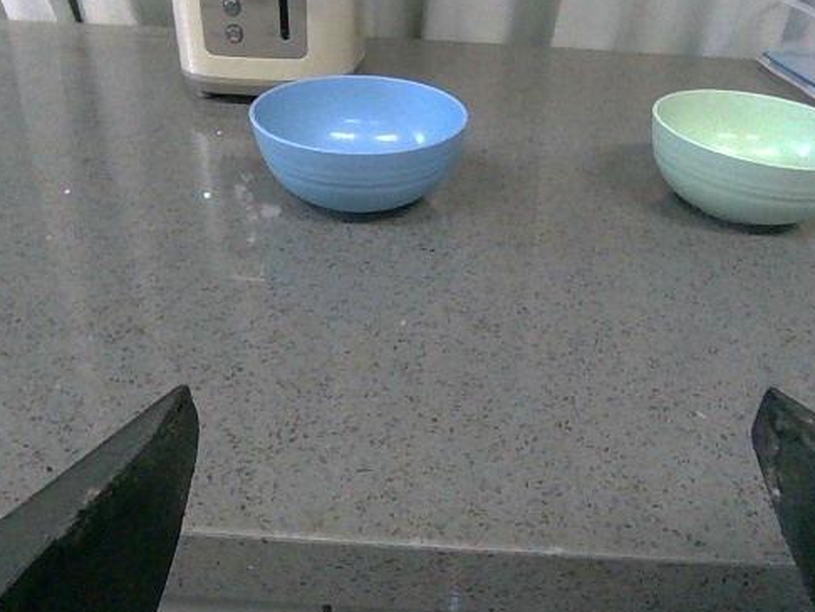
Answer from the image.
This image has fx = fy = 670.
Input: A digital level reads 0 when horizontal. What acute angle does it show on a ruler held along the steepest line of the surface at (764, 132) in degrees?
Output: 59
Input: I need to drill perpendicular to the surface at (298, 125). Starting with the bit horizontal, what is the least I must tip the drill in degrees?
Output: 27
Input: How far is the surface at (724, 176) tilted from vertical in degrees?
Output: 20
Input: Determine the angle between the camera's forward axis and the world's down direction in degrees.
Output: 55
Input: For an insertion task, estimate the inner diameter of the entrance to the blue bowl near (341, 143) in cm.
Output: 12.8
